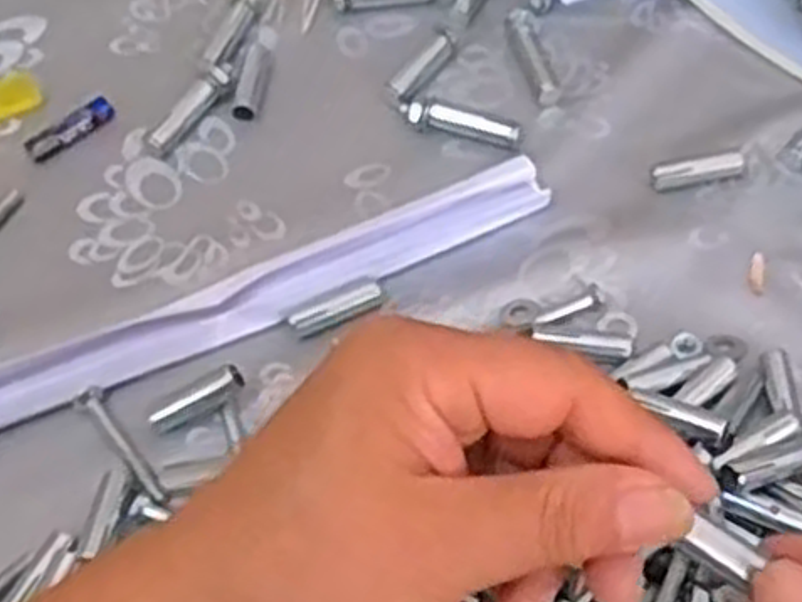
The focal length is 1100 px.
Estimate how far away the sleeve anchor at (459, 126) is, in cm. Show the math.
Edge pixels: (399, 107), (520, 138)
Real size ≈ 5.5 cm
Size in the image = √((520 − 399)² + (138 − 107)²) = 125 px
Depth = focal length × real size ÷ size in the image = 1100 × 5.5 ÷ 125 = 48.4 cm
